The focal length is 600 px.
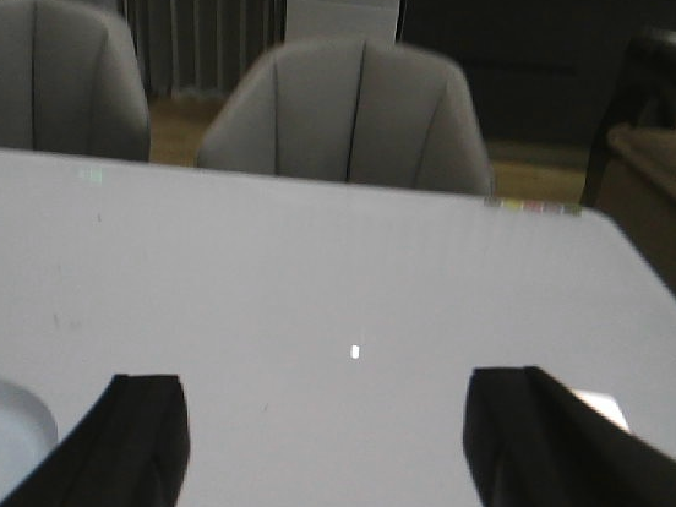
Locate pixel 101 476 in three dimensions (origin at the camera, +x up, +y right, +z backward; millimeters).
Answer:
(-30, -32, -80)

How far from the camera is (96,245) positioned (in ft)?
2.189

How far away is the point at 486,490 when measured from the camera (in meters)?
0.098

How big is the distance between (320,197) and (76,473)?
768mm

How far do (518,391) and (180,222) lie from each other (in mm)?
678

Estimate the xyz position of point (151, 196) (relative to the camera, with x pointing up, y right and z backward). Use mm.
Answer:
(76, -248, -792)

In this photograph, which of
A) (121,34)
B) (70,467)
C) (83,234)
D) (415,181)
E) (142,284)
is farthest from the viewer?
(121,34)

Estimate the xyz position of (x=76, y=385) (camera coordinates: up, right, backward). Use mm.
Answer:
(-104, -206, -470)

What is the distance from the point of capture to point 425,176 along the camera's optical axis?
996mm

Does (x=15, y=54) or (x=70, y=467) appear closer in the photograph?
(x=70, y=467)

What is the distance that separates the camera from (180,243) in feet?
2.272

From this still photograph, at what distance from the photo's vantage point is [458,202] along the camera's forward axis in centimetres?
86.9

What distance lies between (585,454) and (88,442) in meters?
0.071

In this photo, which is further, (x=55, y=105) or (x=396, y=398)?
(x=55, y=105)

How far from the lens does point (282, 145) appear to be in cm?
102.2

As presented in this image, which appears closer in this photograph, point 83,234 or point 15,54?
point 83,234

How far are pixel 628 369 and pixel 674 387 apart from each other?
0.123ft

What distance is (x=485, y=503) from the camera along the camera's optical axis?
0.325 feet

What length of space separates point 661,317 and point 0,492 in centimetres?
62.4

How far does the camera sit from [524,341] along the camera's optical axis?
0.589m

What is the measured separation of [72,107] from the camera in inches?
43.89

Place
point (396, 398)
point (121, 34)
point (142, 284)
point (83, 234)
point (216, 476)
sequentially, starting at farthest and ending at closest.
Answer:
point (121, 34) > point (83, 234) > point (142, 284) > point (396, 398) > point (216, 476)

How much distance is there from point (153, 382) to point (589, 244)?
2.550 feet
